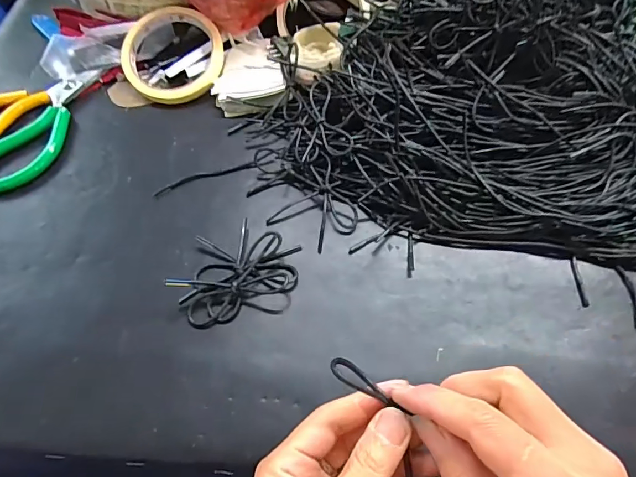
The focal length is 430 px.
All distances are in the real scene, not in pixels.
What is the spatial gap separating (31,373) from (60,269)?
0.073 meters

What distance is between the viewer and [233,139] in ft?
1.244

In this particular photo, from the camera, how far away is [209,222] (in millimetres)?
337

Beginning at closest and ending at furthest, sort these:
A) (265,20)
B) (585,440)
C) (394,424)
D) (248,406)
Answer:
(585,440) < (394,424) < (248,406) < (265,20)

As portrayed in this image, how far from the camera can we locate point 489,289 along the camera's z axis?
31.1 centimetres

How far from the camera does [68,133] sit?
38.3cm

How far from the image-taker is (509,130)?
0.369 metres

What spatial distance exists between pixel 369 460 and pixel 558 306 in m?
0.195

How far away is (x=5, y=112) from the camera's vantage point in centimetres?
37.6

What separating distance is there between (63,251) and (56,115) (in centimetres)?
13.4

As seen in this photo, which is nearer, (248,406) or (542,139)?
(248,406)

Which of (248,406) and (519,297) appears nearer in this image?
(248,406)

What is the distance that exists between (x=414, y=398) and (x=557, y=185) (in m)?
0.235

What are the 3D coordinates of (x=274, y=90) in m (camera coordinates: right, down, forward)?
(-0.039, -0.132, 0.385)

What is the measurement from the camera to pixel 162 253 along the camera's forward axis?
32.1 cm

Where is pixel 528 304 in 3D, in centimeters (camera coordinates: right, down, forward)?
(14.9, 4.7, 30.5)

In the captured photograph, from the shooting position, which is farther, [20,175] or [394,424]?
[20,175]

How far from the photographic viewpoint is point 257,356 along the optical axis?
0.287m

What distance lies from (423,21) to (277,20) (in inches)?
5.50

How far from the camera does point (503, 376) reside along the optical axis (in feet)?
0.616

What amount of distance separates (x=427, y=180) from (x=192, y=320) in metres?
0.200

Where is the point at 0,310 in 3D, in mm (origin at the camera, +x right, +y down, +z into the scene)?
(-221, 50, 300)

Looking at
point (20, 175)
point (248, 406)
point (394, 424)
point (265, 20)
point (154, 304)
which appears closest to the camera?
point (394, 424)
